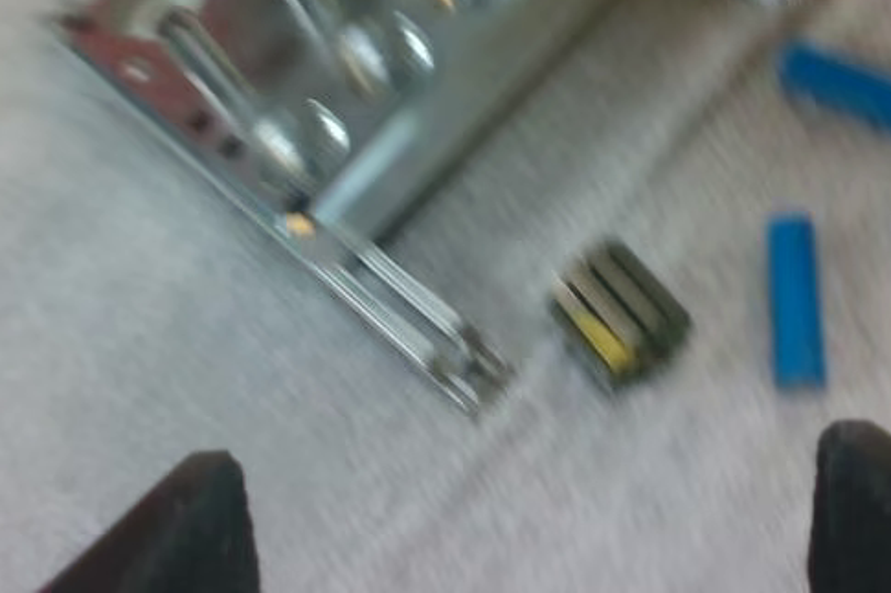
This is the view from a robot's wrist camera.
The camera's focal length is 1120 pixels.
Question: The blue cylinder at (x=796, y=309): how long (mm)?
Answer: 66mm.

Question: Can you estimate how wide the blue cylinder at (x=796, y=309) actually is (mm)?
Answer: 16mm.

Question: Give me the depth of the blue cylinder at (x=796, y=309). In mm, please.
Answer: 400mm.

